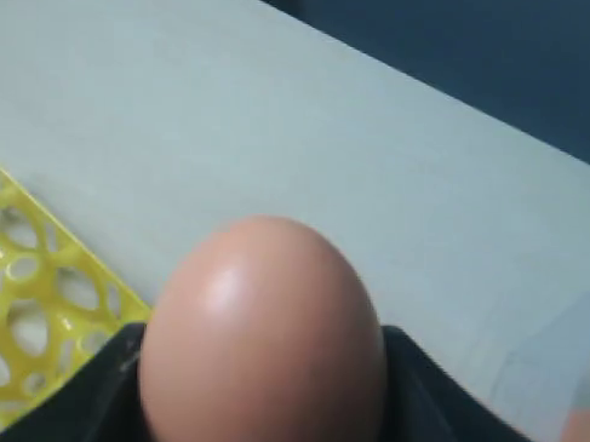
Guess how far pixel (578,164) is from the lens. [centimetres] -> 36.6
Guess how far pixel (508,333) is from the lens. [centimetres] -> 30.4
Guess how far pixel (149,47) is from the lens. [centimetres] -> 39.4
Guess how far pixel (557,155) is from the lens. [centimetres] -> 36.8
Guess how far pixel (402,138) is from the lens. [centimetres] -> 36.8
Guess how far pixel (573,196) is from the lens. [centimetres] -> 35.3
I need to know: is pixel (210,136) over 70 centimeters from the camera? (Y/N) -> N
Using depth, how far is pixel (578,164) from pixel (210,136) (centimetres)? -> 22.0
